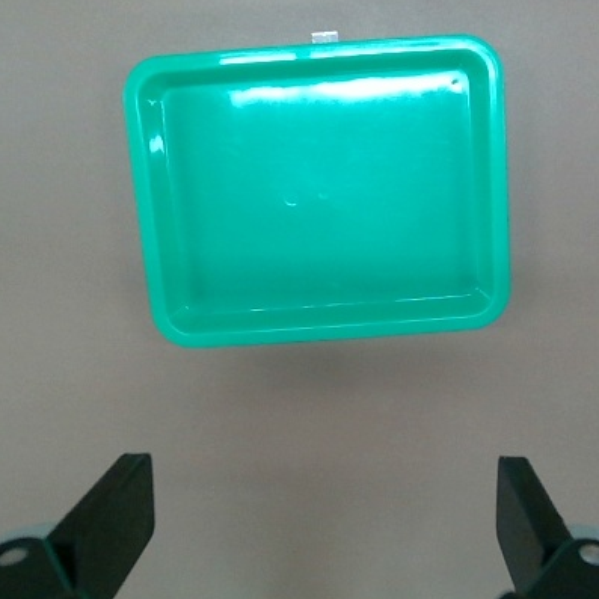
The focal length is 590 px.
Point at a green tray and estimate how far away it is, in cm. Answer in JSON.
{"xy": [322, 202], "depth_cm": 55.3}
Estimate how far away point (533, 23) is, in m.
0.527
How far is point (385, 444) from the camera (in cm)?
59.4
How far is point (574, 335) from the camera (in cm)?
57.7
